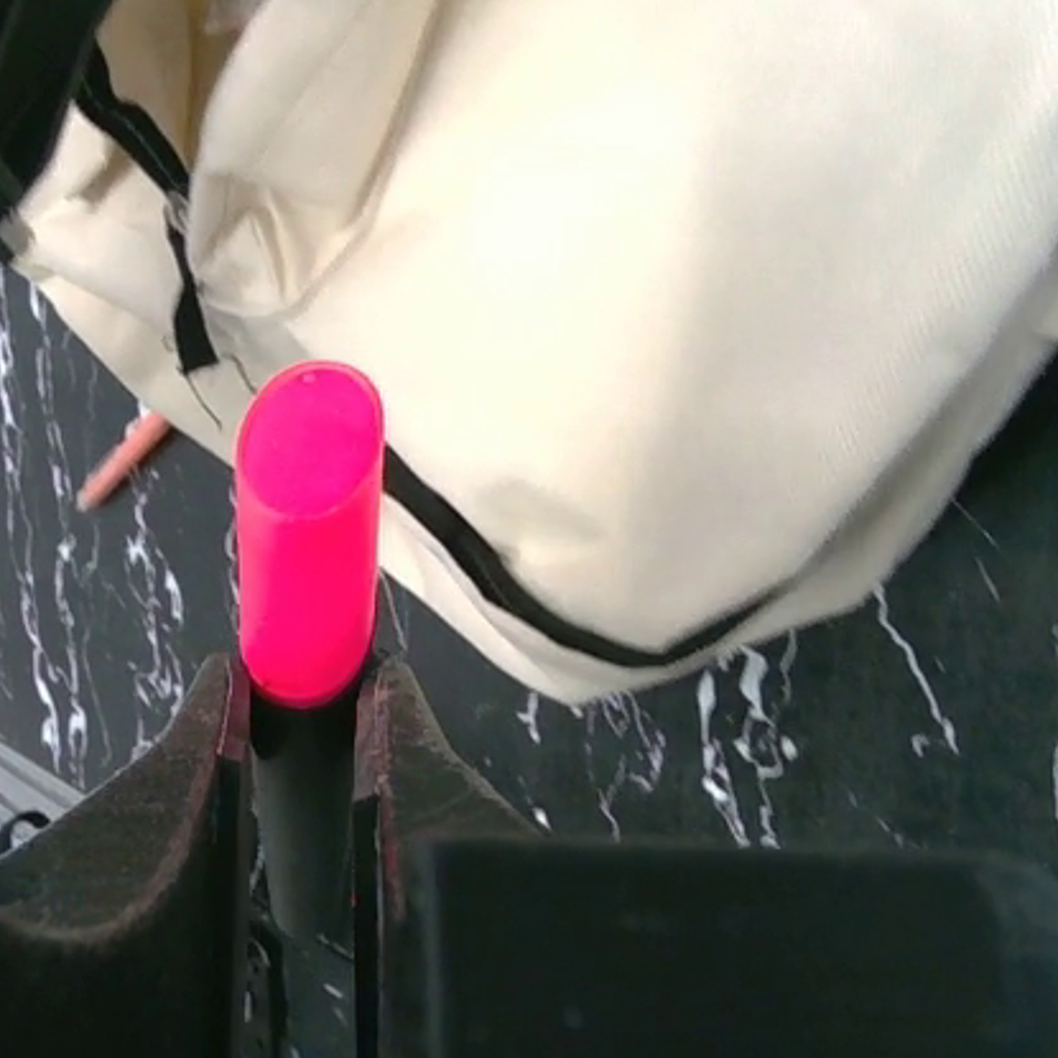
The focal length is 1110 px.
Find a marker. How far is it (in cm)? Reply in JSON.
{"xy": [312, 427], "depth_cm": 11.9}
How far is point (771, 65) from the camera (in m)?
0.20
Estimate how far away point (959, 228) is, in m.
0.16
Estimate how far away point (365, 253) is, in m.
0.27
